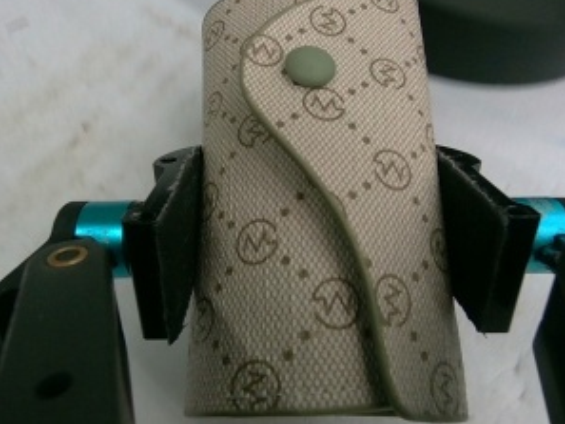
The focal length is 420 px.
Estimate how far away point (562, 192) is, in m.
0.139
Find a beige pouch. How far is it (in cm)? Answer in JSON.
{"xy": [326, 337], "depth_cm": 7.3}
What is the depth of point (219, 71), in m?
0.098
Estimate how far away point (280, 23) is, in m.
0.092
